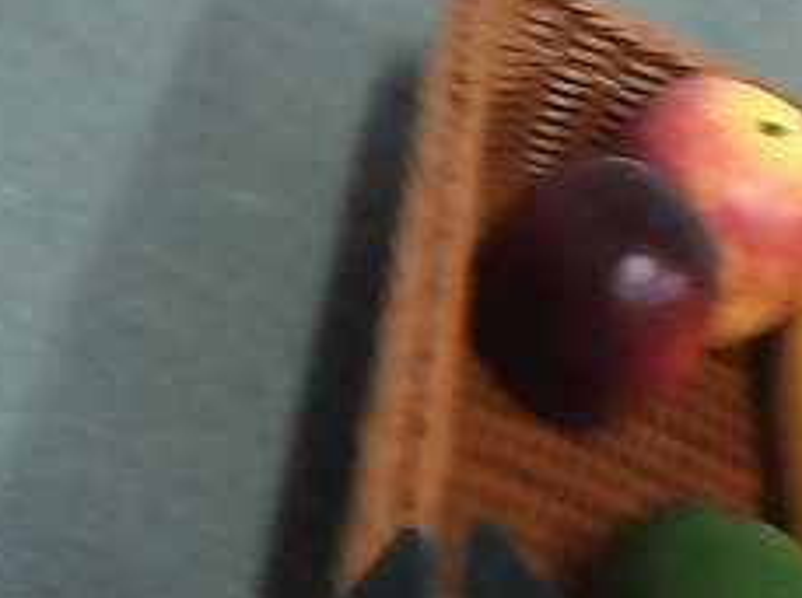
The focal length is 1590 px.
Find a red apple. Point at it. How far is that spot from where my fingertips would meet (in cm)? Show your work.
Where the fingertips would meet: at (463, 572), depth: about 12.3 cm
Red apple: at (747, 155), depth: about 42.7 cm
Forward = object depth - fingertip depth = 42.7 - 12.3 = 30.4 cm
Right of the fingertips: about 7.9 cm
Down from the fingertips: about -3.9 cm
Total distance = sqrt(forward^2 + right^2 + down^2) = sqrt(30.4^2 + 7.9^2 + (-3.9)^2) = 31.7 cm
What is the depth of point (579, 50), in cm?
49.0
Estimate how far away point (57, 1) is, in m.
0.466
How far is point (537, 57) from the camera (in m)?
0.487
